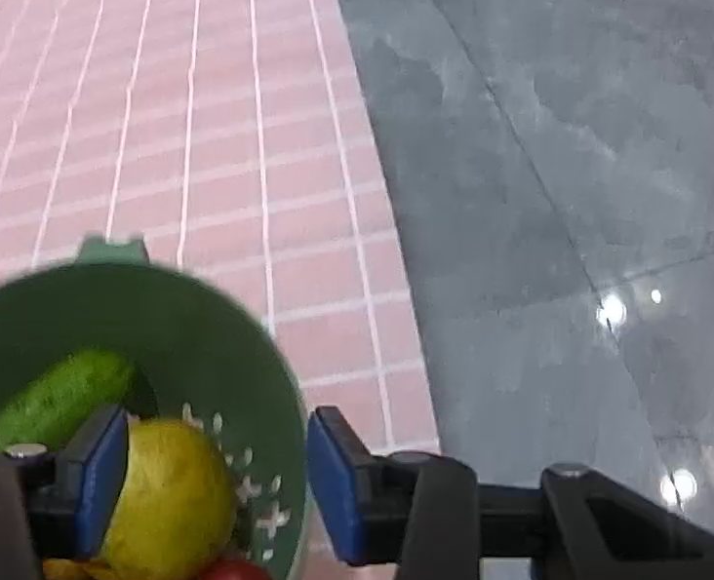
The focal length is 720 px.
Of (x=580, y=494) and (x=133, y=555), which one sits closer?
(x=580, y=494)

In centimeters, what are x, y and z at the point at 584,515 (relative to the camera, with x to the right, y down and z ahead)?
(2.9, 2.8, 8.5)

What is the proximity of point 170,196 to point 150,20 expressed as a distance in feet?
0.76

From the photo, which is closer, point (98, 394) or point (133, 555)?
point (133, 555)

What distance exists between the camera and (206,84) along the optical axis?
48.7cm

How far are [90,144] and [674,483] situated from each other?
616 millimetres

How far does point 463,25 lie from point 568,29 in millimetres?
182

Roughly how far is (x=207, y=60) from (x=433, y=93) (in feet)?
2.12

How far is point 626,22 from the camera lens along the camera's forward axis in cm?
113.2

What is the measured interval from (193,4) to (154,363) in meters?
0.39

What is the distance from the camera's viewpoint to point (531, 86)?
3.499ft

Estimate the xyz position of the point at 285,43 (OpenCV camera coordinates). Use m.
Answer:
(-0.048, -0.177, 0.503)

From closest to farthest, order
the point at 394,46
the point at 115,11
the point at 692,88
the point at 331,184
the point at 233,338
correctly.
the point at 233,338 → the point at 331,184 → the point at 115,11 → the point at 692,88 → the point at 394,46

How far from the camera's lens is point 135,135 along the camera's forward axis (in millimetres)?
463

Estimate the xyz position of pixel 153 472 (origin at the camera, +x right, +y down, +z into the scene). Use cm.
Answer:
(-6.8, 6.3, 23.8)

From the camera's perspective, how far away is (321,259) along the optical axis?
0.37m

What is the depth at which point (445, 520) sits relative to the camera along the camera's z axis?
84mm

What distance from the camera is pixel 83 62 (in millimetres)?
542

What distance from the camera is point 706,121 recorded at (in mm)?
961

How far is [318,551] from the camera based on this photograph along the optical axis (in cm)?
27.3

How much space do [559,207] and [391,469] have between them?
856mm

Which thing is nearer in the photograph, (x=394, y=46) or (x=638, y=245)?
(x=638, y=245)

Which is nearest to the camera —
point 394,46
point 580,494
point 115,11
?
point 580,494
